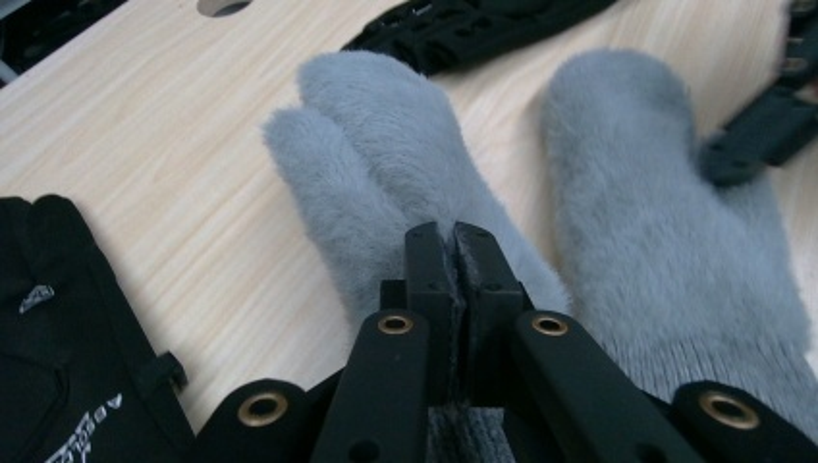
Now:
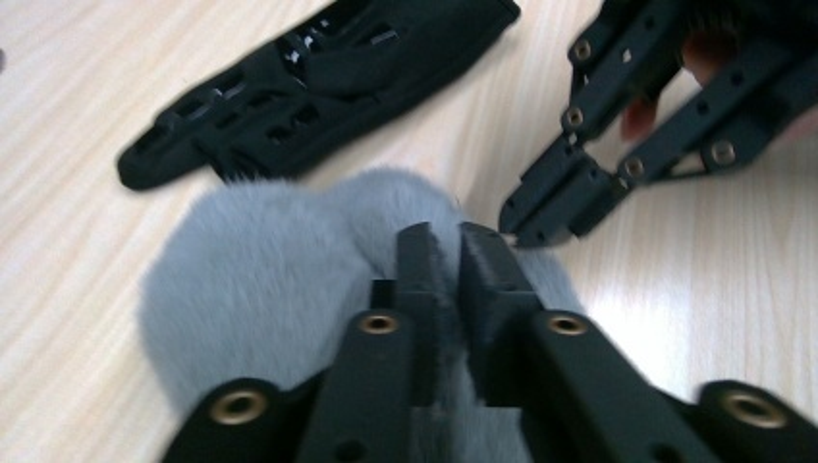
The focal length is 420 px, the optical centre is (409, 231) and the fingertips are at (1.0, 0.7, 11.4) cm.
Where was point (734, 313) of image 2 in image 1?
out of view
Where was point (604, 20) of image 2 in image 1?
out of view
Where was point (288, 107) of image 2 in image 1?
[467, 19]
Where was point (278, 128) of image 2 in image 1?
[463, 29]
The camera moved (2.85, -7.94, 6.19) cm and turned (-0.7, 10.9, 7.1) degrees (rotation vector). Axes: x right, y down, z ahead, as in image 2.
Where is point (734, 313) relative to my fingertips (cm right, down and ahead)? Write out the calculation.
In image 1: out of view, so can't triangulate
Depth by eye ~ 17.8 cm
Right of the camera = (x - centre x) * depth / focal length = (734 - 409) * 17.8 / 420 = 13.8 cm
Down from the camera = (y - centre y) * depth / focal length = (313 - 231) * 17.8 / 420 = 3.5 cm
From the fingertips = (right, down, depth) - fingertips = (13.8, 3.5, 17.8) - (1.0, 0.7, 11.4) = (12.8, 2.8, 6.4) cm
Between the fingers? no
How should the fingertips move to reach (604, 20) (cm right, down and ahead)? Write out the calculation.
In image 1: out of view, so can't triangulate
Depth by eye ~ 13.6 cm
Right of the camera = (x - centre x) * depth / focal length = (604 - 409) * 13.6 / 420 = 6.3 cm
Down from the camera = (y - centre y) * depth / focal length = (20 - 231) * 13.6 / 420 = -6.8 cm
From the fingertips = (right, down, depth) - fingertips = (6.3, -6.8, 13.6) - (1.0, 0.7, 11.4) = (5.3, -7.5, 2.2) cm
Between the fingers? no
